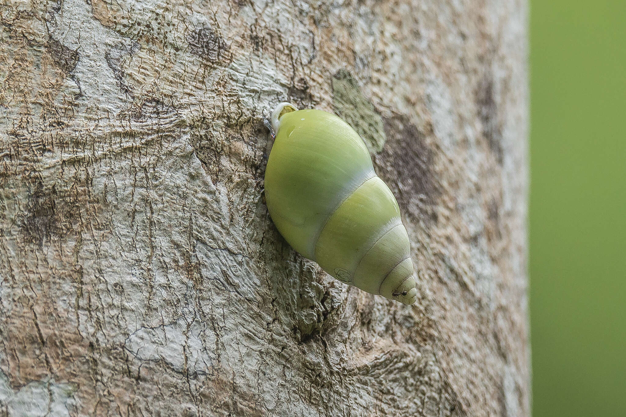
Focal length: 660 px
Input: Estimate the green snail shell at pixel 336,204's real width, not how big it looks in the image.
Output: Around 2.1cm
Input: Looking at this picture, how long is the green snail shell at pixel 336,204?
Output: Around 4.4cm
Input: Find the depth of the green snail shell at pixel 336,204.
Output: Around 12.2cm
